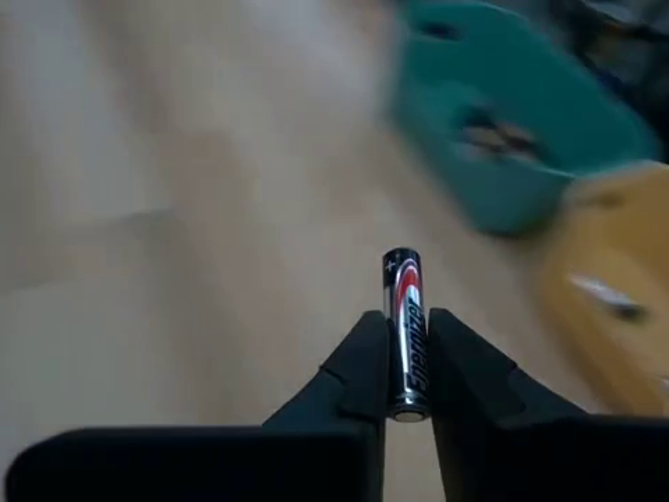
Input: Tell me the distance between the camera and the point at (326, 326). [m]
Output: Around 0.198 meters.
Input: I want to know how far the point at (109, 414) is from the camera. [m]
Output: Around 0.160 meters.
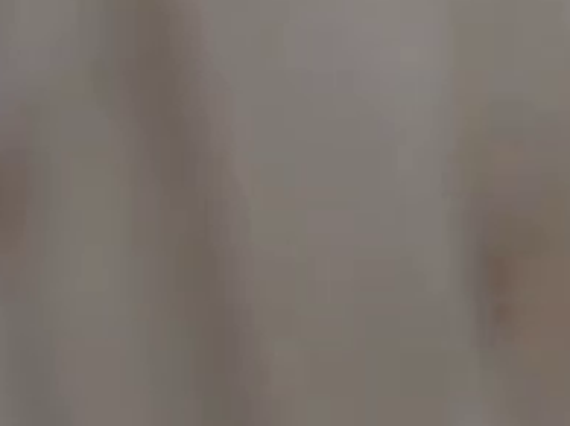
Input: Tell me the distance between the camera and the point at (112, 21). [m]
Output: Around 0.184 meters.
Input: I want to know how far the point at (249, 374) is from the camera. [m]
Output: Around 0.178 meters.
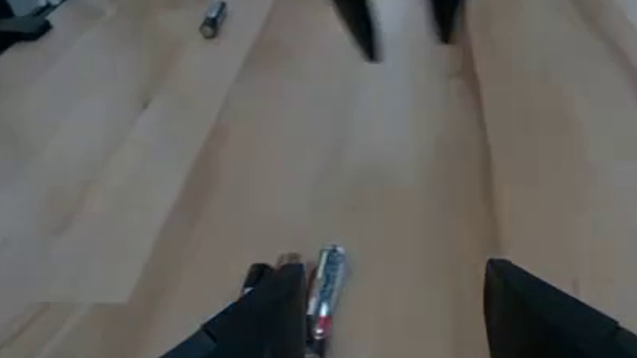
Input: Tell me the distance between the camera and the point at (616, 36). [m]
Output: Around 0.288 meters.
Input: I want to know how far the point at (576, 251) is from the camera. [m]
Output: Around 0.181 meters.
